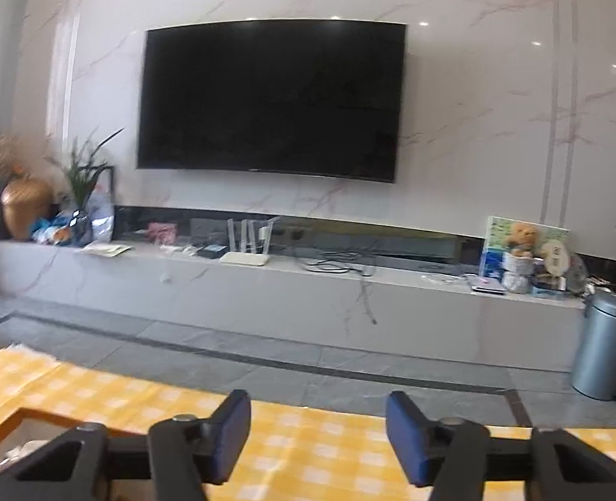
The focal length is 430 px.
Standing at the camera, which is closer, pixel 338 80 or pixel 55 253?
pixel 338 80

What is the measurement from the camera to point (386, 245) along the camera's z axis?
6.242ft

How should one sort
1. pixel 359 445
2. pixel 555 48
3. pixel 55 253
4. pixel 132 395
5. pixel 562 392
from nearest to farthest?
pixel 359 445, pixel 132 395, pixel 562 392, pixel 555 48, pixel 55 253

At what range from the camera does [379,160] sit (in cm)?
172.9

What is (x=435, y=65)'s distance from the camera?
1710 mm

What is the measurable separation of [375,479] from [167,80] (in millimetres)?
1861

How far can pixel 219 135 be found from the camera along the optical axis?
6.007ft

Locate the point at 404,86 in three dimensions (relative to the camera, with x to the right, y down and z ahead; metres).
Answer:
(0.404, -0.710, 1.754)

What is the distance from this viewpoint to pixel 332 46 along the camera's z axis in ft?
5.472

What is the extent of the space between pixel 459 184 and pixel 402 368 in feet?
2.662

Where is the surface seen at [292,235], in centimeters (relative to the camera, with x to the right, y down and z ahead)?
(-6.8, -6.8, 196.6)

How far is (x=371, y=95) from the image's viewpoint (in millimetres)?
1682

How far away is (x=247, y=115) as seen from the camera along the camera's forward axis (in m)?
1.789

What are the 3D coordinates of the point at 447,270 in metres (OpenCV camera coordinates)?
(0.611, 0.082, 1.854)

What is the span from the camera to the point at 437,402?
4.502ft

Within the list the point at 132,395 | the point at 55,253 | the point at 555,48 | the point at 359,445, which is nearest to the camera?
the point at 359,445

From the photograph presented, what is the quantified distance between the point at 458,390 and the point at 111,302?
157.2cm

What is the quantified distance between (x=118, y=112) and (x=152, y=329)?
1105 millimetres

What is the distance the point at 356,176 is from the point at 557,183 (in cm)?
90.0

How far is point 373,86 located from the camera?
1672mm

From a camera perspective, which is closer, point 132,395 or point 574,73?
point 132,395

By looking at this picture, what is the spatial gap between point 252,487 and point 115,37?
7.382 feet
